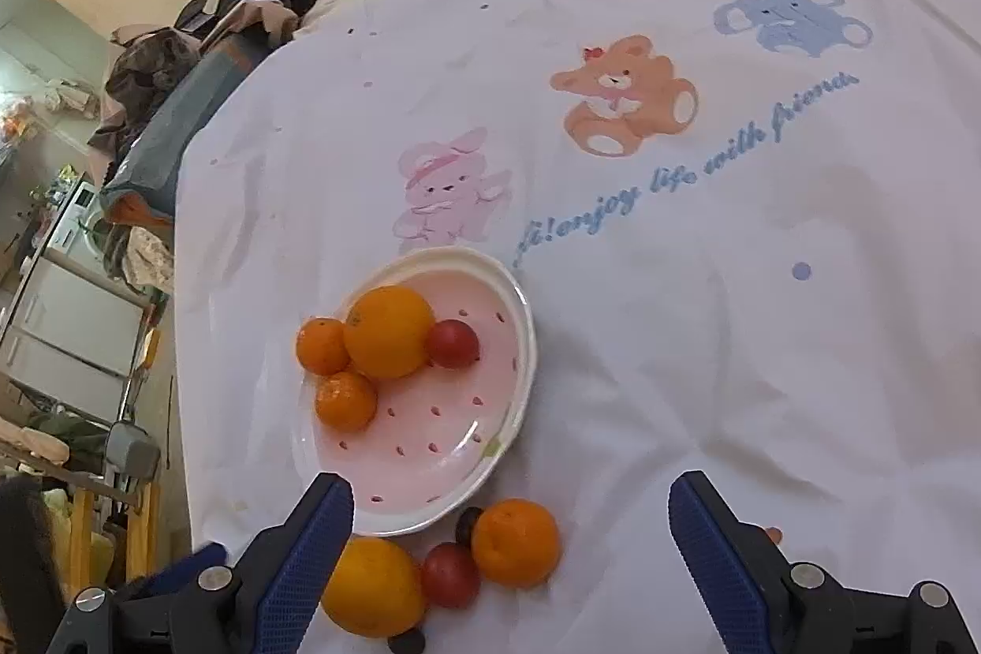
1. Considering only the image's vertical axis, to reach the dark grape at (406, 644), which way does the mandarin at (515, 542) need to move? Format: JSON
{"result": "down"}
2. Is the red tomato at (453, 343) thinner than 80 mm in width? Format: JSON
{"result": true}
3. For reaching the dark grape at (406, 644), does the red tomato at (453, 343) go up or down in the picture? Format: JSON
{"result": "down"}
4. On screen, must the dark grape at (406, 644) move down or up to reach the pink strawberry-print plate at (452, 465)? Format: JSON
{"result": "up"}
